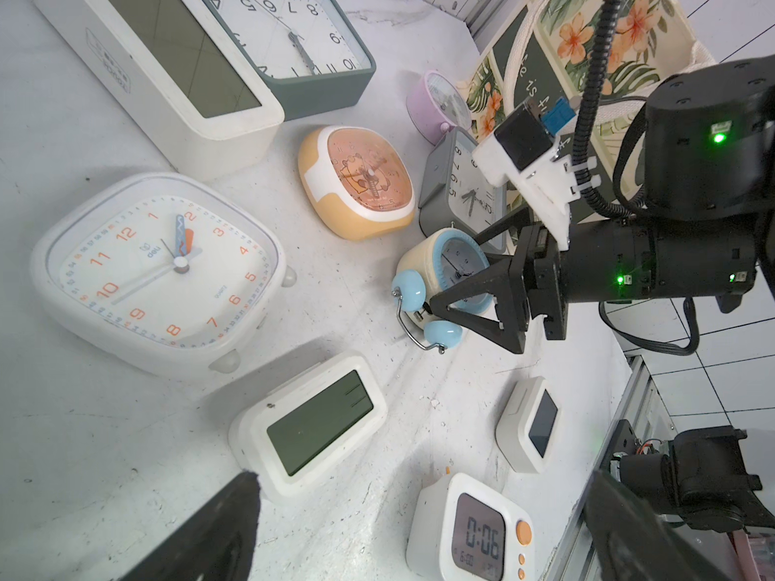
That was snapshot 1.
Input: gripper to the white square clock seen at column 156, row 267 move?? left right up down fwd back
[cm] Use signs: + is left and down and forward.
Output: (13.2, -2.4, 9.6)
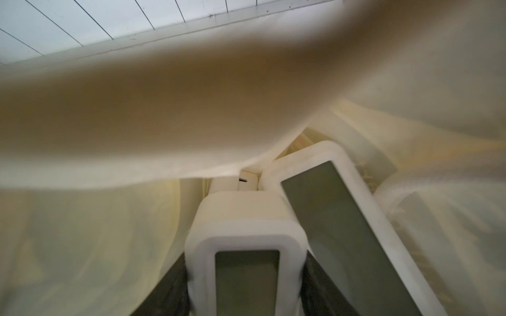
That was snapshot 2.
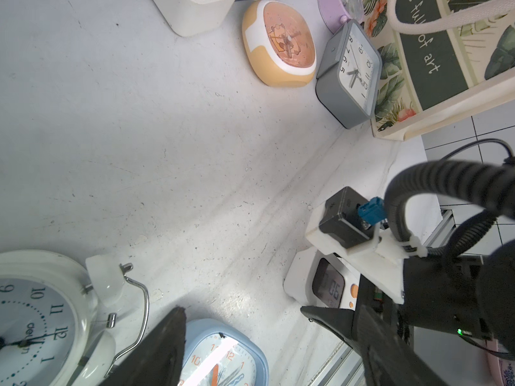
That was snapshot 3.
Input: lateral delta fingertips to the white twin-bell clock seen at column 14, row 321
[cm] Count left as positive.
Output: 13.0
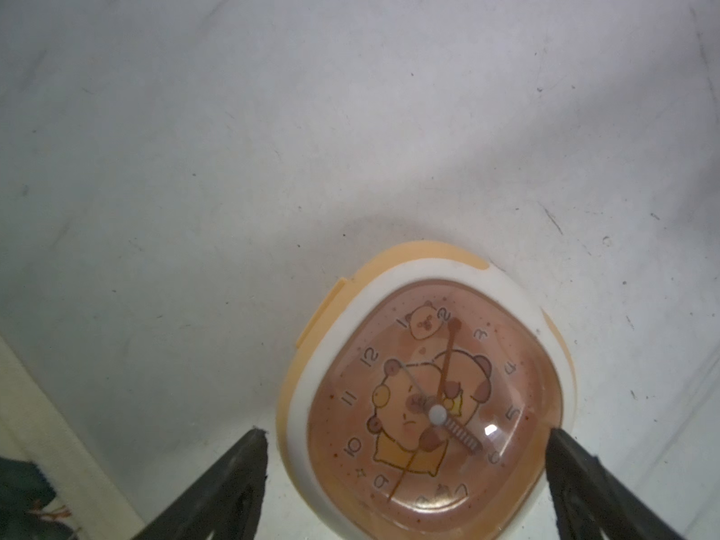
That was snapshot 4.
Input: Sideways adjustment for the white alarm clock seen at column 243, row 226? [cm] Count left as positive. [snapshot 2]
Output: 0.2
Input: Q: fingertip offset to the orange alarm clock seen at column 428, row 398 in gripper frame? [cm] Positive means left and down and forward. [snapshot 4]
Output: (-1.0, -0.9, 0.8)
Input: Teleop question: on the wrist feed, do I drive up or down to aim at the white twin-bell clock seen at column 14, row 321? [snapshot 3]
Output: down
